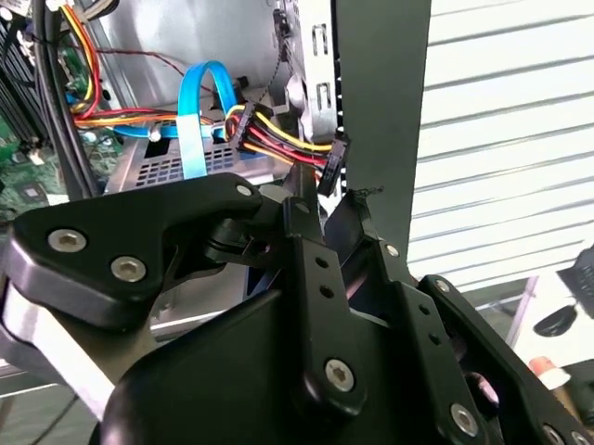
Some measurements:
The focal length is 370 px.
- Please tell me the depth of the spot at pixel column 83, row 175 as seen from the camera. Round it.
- 9 inches
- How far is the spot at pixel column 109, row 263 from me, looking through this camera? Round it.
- 3 inches
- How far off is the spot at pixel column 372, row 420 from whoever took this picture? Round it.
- 3 inches
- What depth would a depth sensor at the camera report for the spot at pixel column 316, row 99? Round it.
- 6 inches
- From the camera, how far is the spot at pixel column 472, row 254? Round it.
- 20 inches
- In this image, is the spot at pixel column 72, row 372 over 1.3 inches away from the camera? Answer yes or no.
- yes
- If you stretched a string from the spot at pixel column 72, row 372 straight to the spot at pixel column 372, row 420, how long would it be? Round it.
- 2 inches
